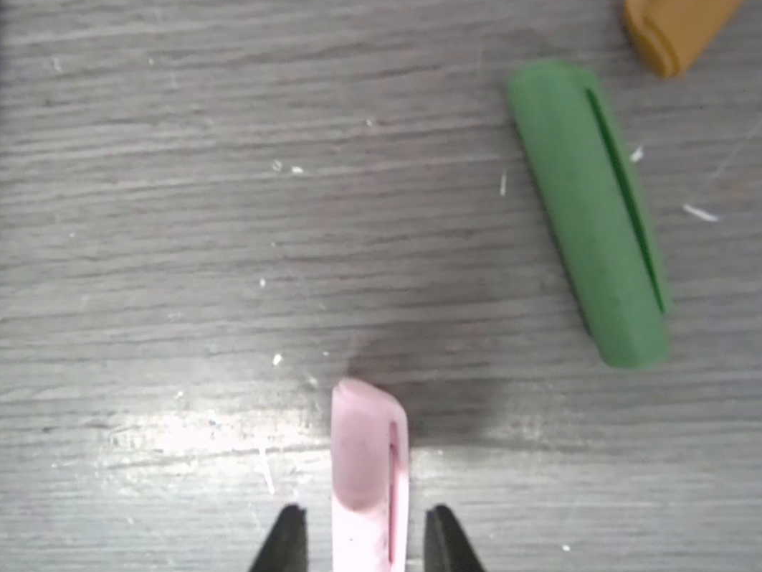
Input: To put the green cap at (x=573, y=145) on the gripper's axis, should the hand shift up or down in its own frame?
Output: Shift up.
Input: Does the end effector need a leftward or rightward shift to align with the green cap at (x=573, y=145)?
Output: Going by the photo, right.
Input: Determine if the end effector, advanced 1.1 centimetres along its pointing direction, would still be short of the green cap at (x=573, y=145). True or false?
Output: true
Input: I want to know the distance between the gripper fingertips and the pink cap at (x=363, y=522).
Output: roughly 0.1 inches
